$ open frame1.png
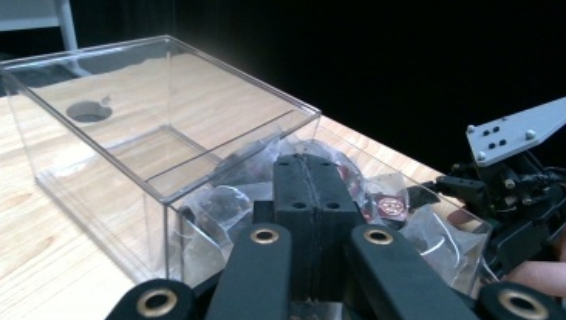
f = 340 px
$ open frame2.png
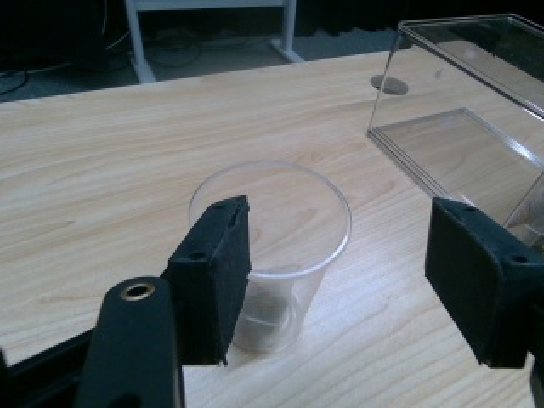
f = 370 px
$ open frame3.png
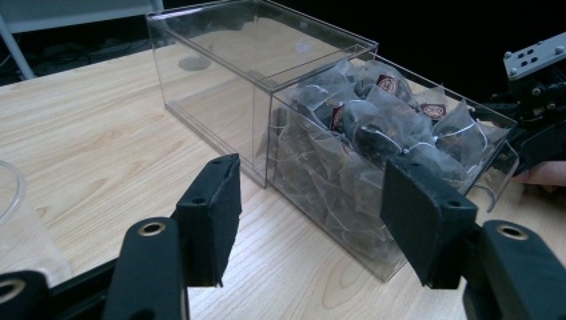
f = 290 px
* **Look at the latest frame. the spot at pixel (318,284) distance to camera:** 22.3 cm
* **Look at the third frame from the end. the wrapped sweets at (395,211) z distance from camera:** 23.2 cm
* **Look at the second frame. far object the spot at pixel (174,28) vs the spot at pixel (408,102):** The spot at pixel (174,28)
